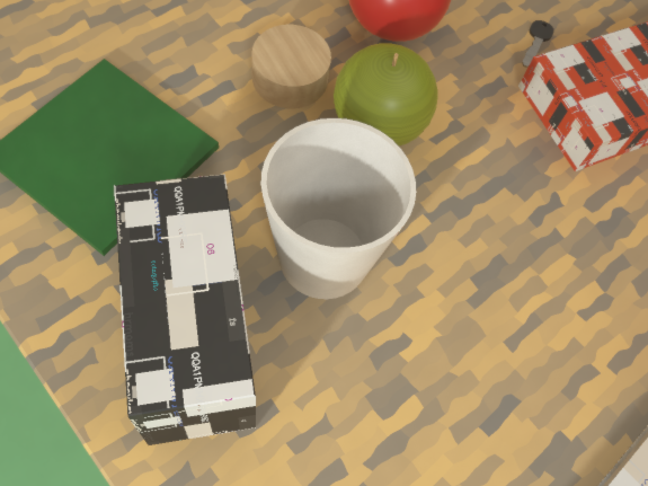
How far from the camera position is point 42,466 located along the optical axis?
1.04 meters

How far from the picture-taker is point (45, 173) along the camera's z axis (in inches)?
18.83

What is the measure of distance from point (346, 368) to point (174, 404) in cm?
12.8

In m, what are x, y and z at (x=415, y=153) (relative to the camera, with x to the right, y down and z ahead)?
(0.066, -0.065, 0.519)

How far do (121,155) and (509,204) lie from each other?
0.893 ft

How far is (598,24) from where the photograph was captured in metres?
0.59

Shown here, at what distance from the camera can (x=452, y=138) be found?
0.53 metres

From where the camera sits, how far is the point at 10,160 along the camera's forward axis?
18.90 inches

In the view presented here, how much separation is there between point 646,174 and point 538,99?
0.10 metres

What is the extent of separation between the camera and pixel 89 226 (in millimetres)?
464

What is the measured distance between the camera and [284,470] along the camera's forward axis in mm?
416

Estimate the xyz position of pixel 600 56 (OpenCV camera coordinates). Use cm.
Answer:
(20.5, -13.8, 52.8)

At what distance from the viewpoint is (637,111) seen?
0.51 meters

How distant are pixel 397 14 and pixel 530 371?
0.27 meters

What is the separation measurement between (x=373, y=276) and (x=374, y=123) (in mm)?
101

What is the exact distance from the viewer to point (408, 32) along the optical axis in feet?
1.73

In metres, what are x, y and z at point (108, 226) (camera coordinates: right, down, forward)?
(-0.138, -0.011, 0.465)
